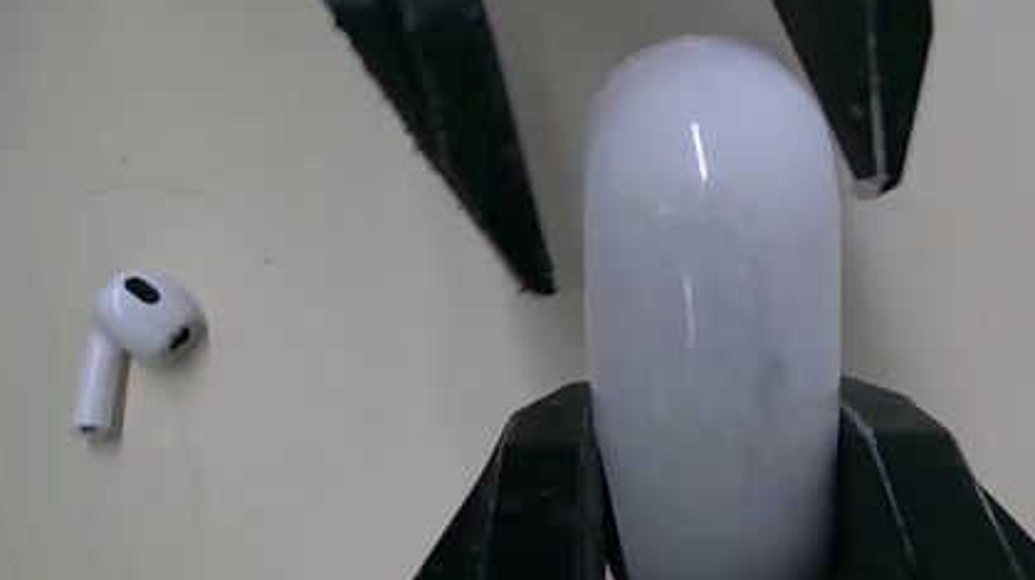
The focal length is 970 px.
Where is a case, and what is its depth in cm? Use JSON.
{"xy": [715, 331], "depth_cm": 7.4}
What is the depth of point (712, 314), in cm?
7.4
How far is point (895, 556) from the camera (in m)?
0.067
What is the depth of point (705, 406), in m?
0.075
